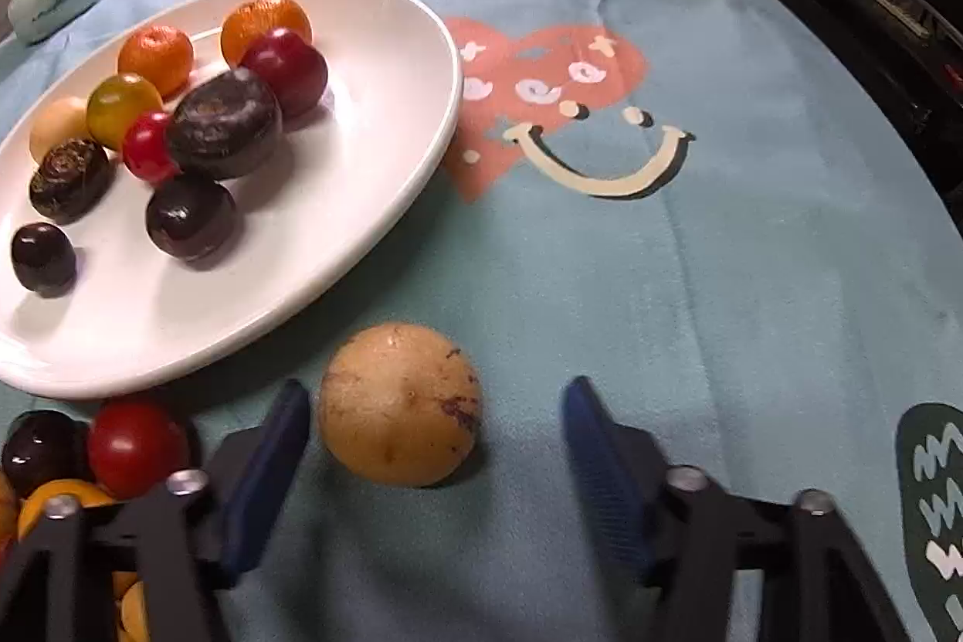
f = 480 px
the tan fruit seen at <400, 393> depth estimate (cm) = 10.1
depth of the white oval plate (cm) = 14.4
the tan fruit seen at <400, 393> aperture needed (cm) = 3.8
